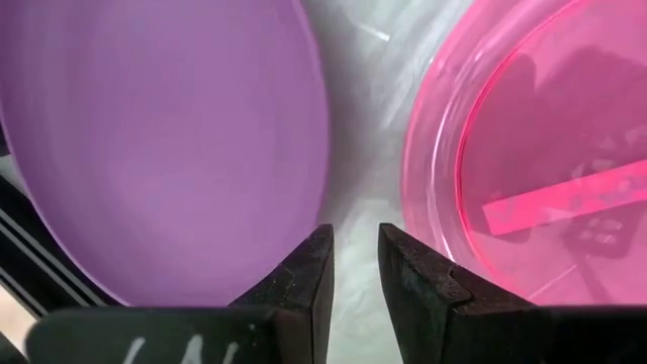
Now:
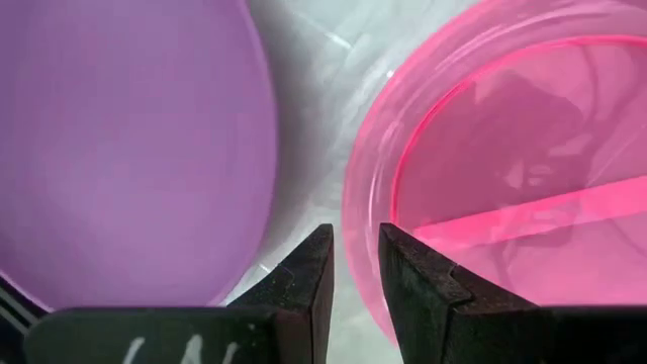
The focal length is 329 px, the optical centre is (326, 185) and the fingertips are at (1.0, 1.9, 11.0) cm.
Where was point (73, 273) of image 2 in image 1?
[141, 269]
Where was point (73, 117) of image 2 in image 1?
[131, 119]
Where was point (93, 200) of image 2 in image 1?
[153, 199]
